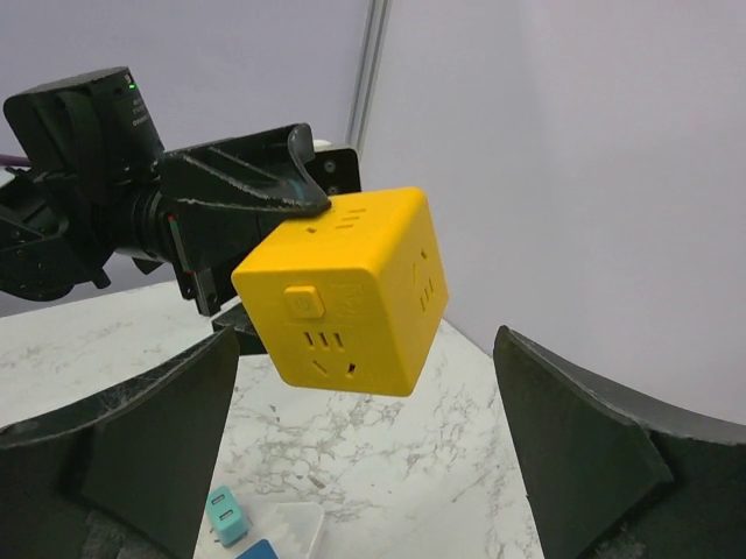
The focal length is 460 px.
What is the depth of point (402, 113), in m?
0.865
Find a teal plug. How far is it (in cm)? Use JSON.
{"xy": [226, 517], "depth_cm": 42.6}
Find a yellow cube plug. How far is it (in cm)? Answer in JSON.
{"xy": [343, 291], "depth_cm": 14.7}
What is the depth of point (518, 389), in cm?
12.9
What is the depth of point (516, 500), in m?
0.593
